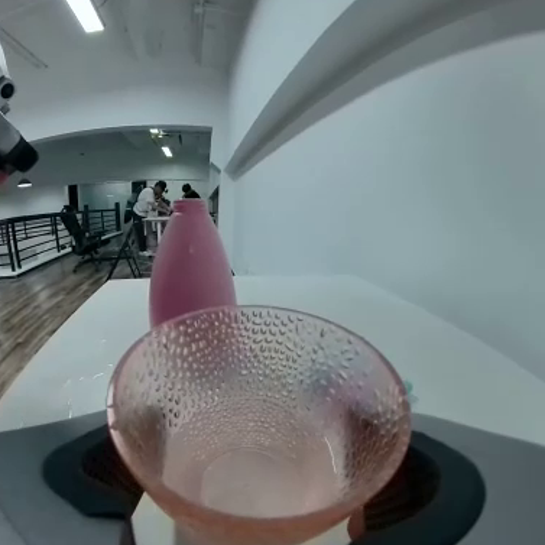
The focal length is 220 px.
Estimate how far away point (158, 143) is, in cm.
381.5
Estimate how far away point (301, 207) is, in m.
0.99
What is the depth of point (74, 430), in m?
0.06
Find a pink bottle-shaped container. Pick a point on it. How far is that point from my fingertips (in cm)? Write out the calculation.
Where the fingertips would meet: at (237, 402), depth ~ 10.7 cm
Pink bottle-shaped container: at (191, 276), depth ~ 16.0 cm
Ahead = object depth - fingertip depth = 16.0 - 10.7 = 5.3 cm
Right of the fingertips ~ -3.7 cm
Down from the fingertips ~ -7.0 cm
Straight-line distance = sqrt(ahead**2 + right**2 + down**2) = sqrt(5.3**2 + (-3.7)**2 + (-7.0)**2) = 9.5 cm
